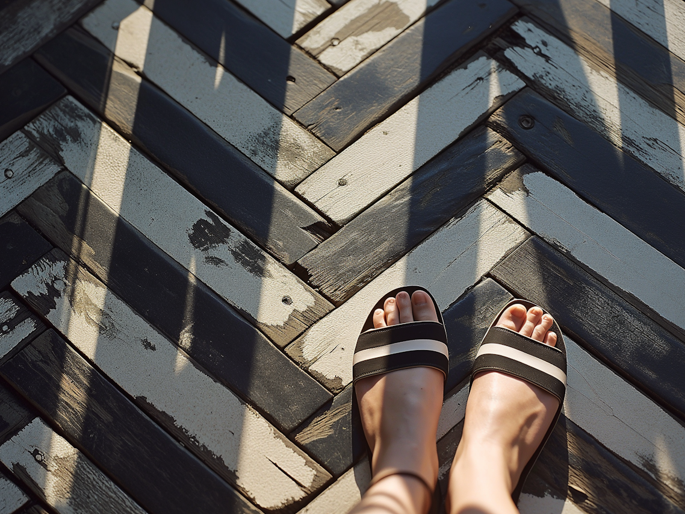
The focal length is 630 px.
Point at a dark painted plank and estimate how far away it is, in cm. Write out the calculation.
Pixel: (175, 302)
Endpoints: (37, 191), (310, 413)
Apparent size = sqrt((310 - 37)**2 + (413 - 191)**2) = 352 px
Actual size ~ 38.4 cm
Distance = focal length * actual size / apparent size = 630 * 38.4 / 352 = 68.7 cm
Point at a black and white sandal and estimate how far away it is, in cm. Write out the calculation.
Pixel: (525, 367)
Endpoints: (509, 302), (518, 497)
Apparent size = sqrt((518 - 509)**2 + (497 - 302)**2) = 195 px
Actual size ~ 20.3 cm
Distance = focal length * actual size / apparent size = 630 * 20.3 / 195 = 65.6 cm
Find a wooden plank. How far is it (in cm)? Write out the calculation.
Pixel: (171, 388)
Endpoints: (30, 269), (307, 499)
Apparent size = sqrt((307 - 30)**2 + (499 - 269)**2) = 360 px
Actual size ~ 37.9 cm
Distance = focal length * actual size / apparent size = 630 * 37.9 / 360 = 66.3 cm
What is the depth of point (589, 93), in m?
0.734
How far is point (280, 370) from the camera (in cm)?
66.6
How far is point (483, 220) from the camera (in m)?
0.697
